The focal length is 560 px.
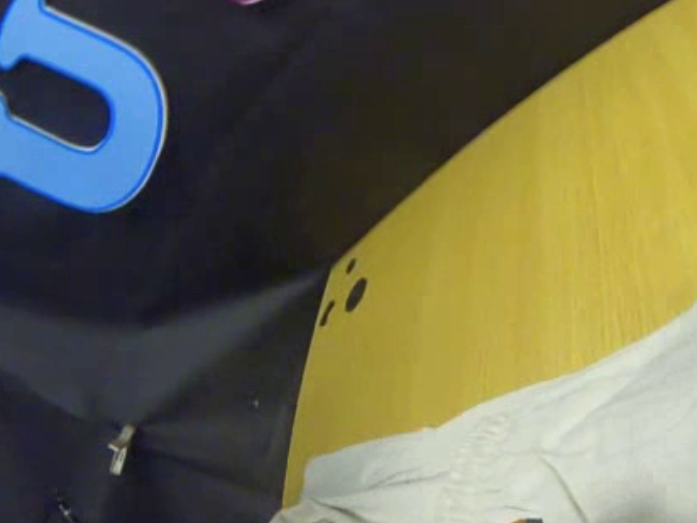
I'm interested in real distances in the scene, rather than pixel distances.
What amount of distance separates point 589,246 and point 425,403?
0.728 feet

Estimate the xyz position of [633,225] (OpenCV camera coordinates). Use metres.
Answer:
(0.192, -0.030, 0.334)

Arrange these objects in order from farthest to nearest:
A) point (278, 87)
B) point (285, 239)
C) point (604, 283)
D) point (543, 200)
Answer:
point (285, 239), point (278, 87), point (543, 200), point (604, 283)

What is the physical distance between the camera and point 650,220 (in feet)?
1.05

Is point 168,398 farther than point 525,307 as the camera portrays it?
Yes

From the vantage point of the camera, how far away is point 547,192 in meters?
0.46

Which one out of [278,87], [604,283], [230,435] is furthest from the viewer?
[230,435]

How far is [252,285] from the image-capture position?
2.938 feet

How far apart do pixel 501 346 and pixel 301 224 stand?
440 millimetres

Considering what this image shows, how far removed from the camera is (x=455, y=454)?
14.44 inches

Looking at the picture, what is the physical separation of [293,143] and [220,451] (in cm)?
72.0

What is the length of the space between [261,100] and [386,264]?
0.30 metres

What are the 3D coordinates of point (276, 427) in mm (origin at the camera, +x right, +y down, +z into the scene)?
(-165, 353, 1041)

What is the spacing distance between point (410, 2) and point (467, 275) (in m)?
0.32

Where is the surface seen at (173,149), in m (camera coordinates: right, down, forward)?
(-0.237, -0.153, 0.661)

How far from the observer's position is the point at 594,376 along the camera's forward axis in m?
0.28

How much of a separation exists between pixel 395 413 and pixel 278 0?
47.6cm

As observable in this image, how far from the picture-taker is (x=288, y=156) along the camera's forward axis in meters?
0.68

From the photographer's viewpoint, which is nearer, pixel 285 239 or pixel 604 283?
pixel 604 283

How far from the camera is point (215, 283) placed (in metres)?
0.87

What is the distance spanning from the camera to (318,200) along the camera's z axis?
29.24 inches

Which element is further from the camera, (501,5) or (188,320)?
(188,320)

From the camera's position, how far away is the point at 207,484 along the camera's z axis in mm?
997
